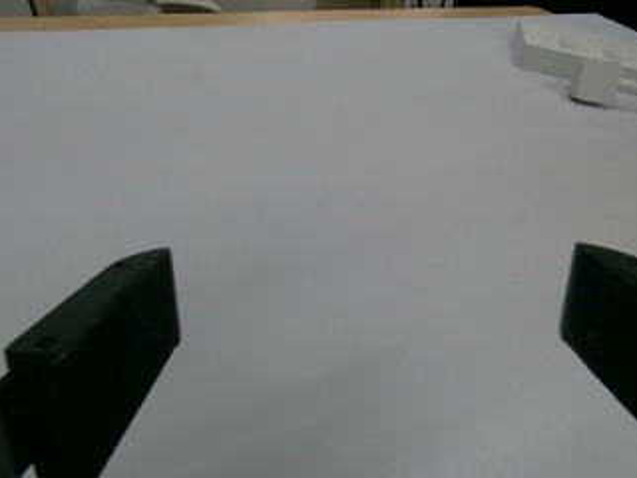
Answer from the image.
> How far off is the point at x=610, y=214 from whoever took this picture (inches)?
10.5in or so.
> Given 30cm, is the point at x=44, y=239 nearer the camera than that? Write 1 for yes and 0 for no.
1
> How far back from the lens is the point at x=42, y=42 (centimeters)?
It's about 34.2cm away.
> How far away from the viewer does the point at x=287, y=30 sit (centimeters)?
It's 42.7cm away.
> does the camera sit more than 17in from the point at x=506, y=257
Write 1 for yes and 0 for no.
0
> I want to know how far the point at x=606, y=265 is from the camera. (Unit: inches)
Approximately 3.2in.
